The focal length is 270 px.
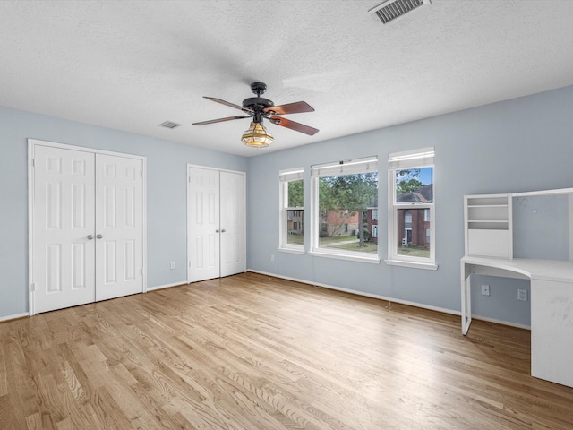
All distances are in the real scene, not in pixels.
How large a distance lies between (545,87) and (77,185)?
233 inches

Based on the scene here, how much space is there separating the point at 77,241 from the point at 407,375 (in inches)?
175

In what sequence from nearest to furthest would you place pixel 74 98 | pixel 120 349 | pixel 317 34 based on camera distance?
pixel 317 34, pixel 120 349, pixel 74 98

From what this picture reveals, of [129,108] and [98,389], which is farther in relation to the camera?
[129,108]

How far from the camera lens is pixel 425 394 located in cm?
198

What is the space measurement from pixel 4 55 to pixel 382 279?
4.86 m

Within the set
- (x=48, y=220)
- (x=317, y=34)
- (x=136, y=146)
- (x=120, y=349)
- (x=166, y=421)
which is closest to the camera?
(x=166, y=421)

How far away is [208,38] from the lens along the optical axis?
2064mm

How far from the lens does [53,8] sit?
178 centimetres

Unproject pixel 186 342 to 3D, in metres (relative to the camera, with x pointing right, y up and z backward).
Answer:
(-1.02, -1.31, -2.81)

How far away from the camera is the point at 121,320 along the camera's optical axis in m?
3.40

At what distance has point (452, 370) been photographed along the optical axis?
228cm

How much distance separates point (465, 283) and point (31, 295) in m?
5.29

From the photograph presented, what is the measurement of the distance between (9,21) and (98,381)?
2687mm

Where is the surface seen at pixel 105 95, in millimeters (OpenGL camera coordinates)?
(-2042, 1346, -3082)

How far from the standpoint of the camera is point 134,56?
2.33m

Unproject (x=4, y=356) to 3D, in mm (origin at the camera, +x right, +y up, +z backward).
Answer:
(-2614, -1309, -2541)

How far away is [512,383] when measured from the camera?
2.09 metres

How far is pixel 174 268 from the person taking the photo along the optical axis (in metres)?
5.01

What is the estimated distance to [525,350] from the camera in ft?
8.47

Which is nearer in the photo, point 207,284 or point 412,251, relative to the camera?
point 412,251

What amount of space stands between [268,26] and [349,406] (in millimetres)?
2701
